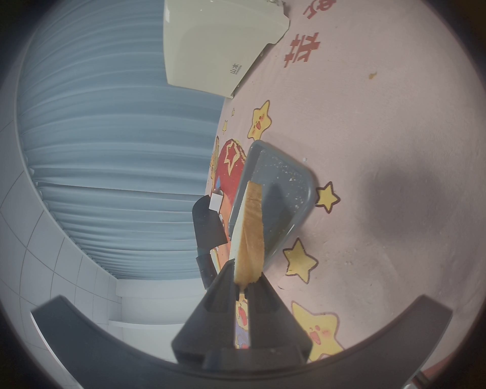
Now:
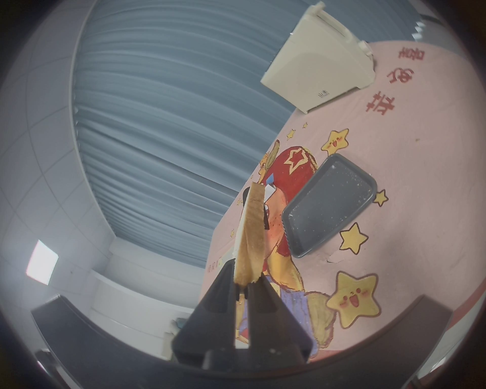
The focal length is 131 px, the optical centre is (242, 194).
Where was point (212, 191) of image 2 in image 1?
[186, 204]
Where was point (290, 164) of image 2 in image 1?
[228, 163]
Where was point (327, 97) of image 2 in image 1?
[243, 70]
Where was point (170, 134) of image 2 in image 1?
[123, 163]
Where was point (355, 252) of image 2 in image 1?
[305, 281]
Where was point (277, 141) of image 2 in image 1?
[217, 138]
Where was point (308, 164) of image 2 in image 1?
[240, 160]
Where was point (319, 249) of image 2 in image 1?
[268, 271]
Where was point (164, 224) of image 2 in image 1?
[155, 251]
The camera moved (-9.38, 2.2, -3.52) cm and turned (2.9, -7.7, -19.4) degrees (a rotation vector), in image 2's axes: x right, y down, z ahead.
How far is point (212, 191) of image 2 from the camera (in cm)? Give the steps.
Match in image 1: (186, 204)
Lens distortion: small
Corrected for the turn = (186, 204) rotated by (-2.9, 7.7, 19.4) degrees = (204, 194)
Disparity in x = 204 − 212 = -8 px, too small to triangulate
Estimated depth ≈ 131.9 cm
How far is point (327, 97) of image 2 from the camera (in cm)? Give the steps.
Match in image 1: (243, 70)
Lens distortion: too large to triangulate
Estimated depth ≈ 21.8 cm
